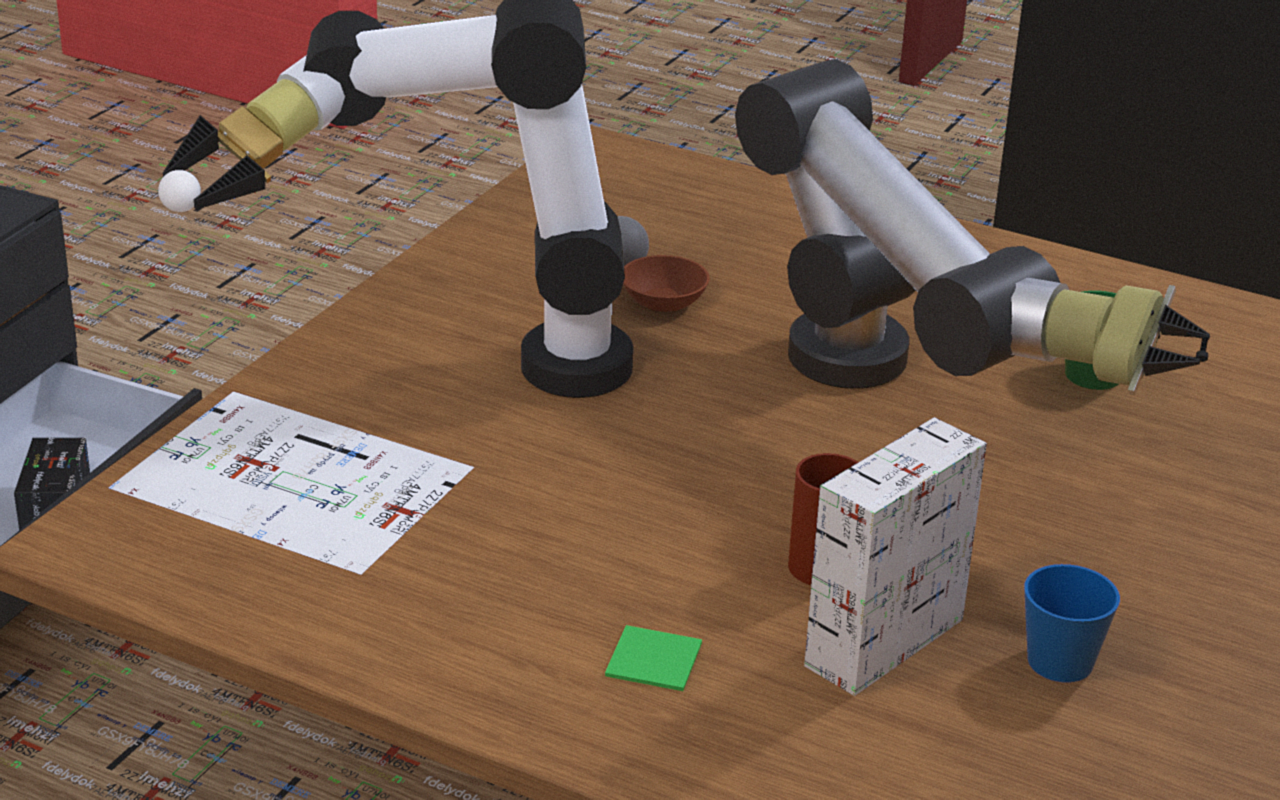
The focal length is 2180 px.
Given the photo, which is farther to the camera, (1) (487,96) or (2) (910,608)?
(1) (487,96)

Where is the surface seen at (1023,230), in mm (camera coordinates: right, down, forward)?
(660, -292, 3758)

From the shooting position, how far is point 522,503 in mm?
2172

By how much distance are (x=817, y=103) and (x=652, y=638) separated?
0.642 metres

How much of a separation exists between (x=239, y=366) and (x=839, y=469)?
67.39 inches

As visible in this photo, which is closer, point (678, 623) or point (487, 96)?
point (678, 623)

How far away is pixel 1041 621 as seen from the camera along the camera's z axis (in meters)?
1.926

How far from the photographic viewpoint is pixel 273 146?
2.285m

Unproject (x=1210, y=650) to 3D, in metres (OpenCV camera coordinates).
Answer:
(0.524, 0.230, 2.005)

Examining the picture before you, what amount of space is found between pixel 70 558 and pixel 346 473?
0.289 m

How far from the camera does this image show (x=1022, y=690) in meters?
1.947

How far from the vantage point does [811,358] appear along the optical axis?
237.5 cm

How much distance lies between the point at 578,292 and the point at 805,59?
100.27 inches

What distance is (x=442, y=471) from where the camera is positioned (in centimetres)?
221.5

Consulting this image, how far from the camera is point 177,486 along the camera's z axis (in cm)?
217.8

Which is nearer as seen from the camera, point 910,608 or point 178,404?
point 910,608

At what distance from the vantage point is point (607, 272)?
7.458ft

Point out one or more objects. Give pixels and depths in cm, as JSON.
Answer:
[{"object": "ball", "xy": [179, 190], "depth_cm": 223.5}, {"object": "tile", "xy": [654, 658], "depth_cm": 196.2}]
